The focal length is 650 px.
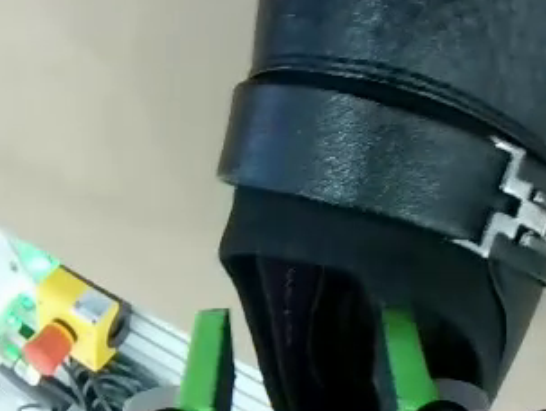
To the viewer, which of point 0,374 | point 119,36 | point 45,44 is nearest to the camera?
point 119,36

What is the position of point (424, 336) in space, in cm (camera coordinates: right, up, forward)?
(3.0, -2.7, 12.8)

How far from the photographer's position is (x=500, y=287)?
0.124 m

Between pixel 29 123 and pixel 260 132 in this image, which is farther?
pixel 29 123

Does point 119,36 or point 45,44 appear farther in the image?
point 45,44

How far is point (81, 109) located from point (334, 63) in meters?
0.191

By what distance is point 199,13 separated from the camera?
22.6 centimetres

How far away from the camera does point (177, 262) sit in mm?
312

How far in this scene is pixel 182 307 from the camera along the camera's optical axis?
0.333m

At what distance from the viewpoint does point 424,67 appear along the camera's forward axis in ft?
0.376

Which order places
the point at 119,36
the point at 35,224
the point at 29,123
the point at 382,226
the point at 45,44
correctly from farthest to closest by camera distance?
the point at 35,224, the point at 29,123, the point at 45,44, the point at 119,36, the point at 382,226

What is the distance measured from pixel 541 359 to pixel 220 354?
0.566ft

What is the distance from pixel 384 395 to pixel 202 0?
0.156m

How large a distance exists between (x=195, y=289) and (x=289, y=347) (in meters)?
0.179

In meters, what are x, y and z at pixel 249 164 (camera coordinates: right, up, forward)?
(-0.004, 0.008, 0.124)

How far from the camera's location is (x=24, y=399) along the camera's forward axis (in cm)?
80.8

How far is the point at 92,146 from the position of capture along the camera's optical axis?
294mm

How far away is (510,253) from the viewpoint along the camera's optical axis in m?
0.123

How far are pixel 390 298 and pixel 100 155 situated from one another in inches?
8.02

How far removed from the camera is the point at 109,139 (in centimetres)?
28.5

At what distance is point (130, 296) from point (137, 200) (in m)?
0.074

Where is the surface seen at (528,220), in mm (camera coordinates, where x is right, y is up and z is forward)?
(51, -4, 123)

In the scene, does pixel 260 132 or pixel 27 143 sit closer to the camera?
pixel 260 132
